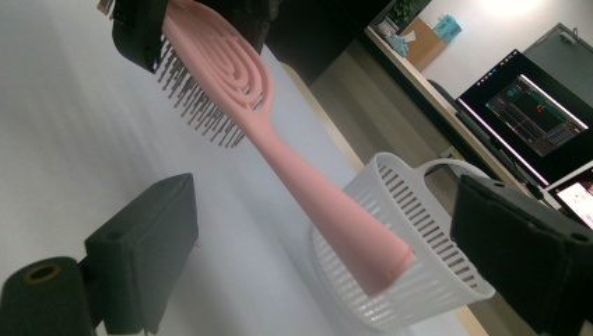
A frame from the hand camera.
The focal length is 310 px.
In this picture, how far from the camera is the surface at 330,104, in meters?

1.695 m

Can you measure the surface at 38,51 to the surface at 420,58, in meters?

4.365 m

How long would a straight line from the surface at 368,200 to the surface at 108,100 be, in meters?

0.222 m

